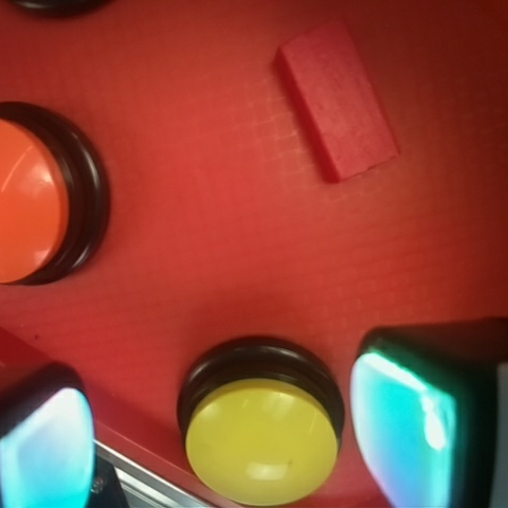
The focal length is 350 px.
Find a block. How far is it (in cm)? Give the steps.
Pixel: (320, 64)
Opposite edges: (305, 32), (366, 170)
Size in pixels = sqrt((366 - 305)^2 + (170 - 32)^2) = 151 px
Real size ≈ 6.1 cm
Distance = focal length * real size / size in pixels = 350 * 6.1 / 151 = 14.1 cm
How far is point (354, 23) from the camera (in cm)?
14.6
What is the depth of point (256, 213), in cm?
16.7
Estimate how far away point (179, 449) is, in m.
0.20
